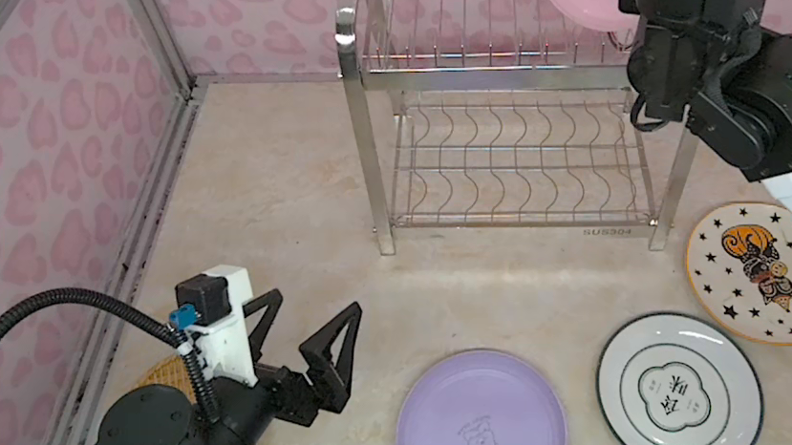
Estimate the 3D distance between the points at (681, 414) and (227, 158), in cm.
76.2
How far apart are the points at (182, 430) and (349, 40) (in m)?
0.391
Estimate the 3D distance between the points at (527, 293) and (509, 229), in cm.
10.3
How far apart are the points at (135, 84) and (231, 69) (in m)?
0.169
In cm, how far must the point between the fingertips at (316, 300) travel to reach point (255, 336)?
6.6
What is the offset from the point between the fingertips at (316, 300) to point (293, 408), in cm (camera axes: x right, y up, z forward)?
0.2, -6.6, -8.6
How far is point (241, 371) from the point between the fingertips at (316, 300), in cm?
11.1
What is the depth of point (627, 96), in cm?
113.4
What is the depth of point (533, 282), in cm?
98.2
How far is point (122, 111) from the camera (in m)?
1.095
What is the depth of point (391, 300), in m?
0.975
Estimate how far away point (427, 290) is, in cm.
97.8
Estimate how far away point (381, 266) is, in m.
0.999
